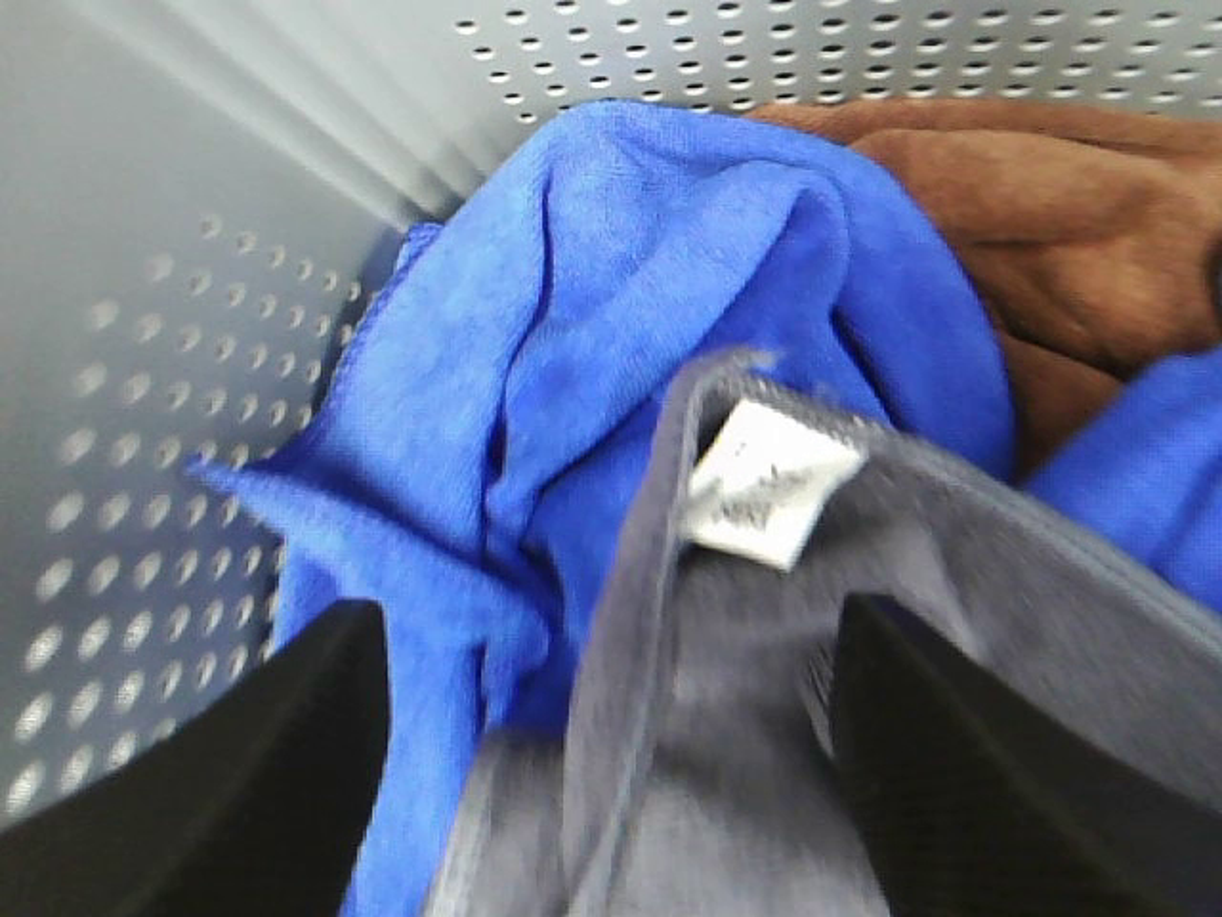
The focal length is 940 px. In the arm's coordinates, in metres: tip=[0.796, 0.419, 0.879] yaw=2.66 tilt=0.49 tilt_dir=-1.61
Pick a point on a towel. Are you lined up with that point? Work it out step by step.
Towel: at (764, 688)
Spot straight below the gripper: (651, 624)
Gap right in the picture ≈ 0.018 m
Gap up in the picture ≈ -0.012 m
Picture right, in the arm's axes = (cos(yaw), sin(yaw)) = (cos(2.66), sin(2.66)) = (-0.886, 0.463)
Picture up, in the arm's axes = (-sin(yaw), cos(yaw)) = (-0.463, -0.886)
Move = gap right × picture right + gap up × picture up = 0.018 × (-0.886, 0.463) + (-0.012) × (-0.463, -0.886) = (-0.010, 0.019) m
New position = tip + move = (0.796, 0.419) + (-0.010, 0.019) = (0.786, 0.438) m
Distance to move = √((-0.010)² + 0.019²) = 0.021 m
Lined up (within 0.02 m)? 0.021 ≥ 0.02, so no
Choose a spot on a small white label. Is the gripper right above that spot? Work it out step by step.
Small white label: at (764, 490)
Spot straight below the gripper: (651, 624)
Gap right in the picture ≈ 0.017 m
Gap up in the picture ≈ 0.023 m
Picture right, in the arm's axes = (cos(yaw), sin(yaw)) = (cos(2.66), sin(2.66)) = (-0.886, 0.463)
Picture up, in the arm's axes = (-sin(yaw), cos(yaw)) = (-0.463, -0.886)
Move = gap right × picture right + gap up × picture up = 0.017 × (-0.886, 0.463) + 0.023 × (-0.463, -0.886) = (-0.026, -0.013) m
New position = tip + move = (0.796, 0.419) + (-0.026, -0.013) = (0.770, 0.406) m
Distance to move = √((-0.026)² + (-0.013)²) = 0.029 m
Lined up (within 0.02 m)? 0.029 ≥ 0.02, so no
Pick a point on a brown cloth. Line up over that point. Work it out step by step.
Brown cloth: at (1032, 213)
Spot straight below the gripper: (651, 624)
Gap right in the picture ≈ 0.073 m
Gap up in the picture ≈ 0.085 m
Picture right, in the arm's axes = (cos(yaw), sin(yaw)) = (cos(2.66), sin(2.66)) = (-0.886, 0.463)
Picture up, in the arm's axes = (-sin(yaw), cos(yaw)) = (-0.463, -0.886)
Move = gap right × picture right + gap up × picture up = 0.073 × (-0.886, 0.463) + 0.085 × (-0.463, -0.886) = (-0.104, -0.042) m
New position = tip + move = (0.796, 0.419) + (-0.104, -0.042) = (0.692, 0.377) m
Distance to move = √((-0.104)² + (-0.042)²) = 0.112 m
Lined up already (within 0.02 m)? 0.112 ≥ 0.02, so no
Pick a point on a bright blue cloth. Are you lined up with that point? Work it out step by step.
Bright blue cloth: at (631, 325)
Spot straight below the gripper: (651, 624)
Gap right in the picture ≈ -0.010 m
Gap up in the picture ≈ 0.057 m
Picture right, in the arm's axes = (cos(yaw), sin(yaw)) = (cos(2.66), sin(2.66)) = (-0.886, 0.463)
Picture up, in the arm's axes = (-sin(yaw), cos(yaw)) = (-0.463, -0.886)
Move = gap right × picture right + gap up × picture up = -0.010 × (-0.886, 0.463) + 0.057 × (-0.463, -0.886) = (-0.018, -0.055) m
New position = tip + move = (0.796, 0.419) + (-0.018, -0.055) = (0.778, 0.364) m
Distance to move = √((-0.018)² + (-0.055)²) = 0.058 m
Lined up (within 0.02 m)? 0.058 ≥ 0.02, so no
